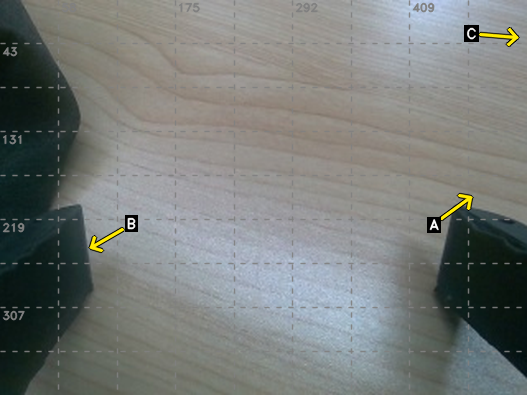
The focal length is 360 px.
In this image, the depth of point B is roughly ten centimetres.
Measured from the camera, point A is twelve centimetres away.
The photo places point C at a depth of fifteen centimetres.
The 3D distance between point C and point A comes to eight centimetres.
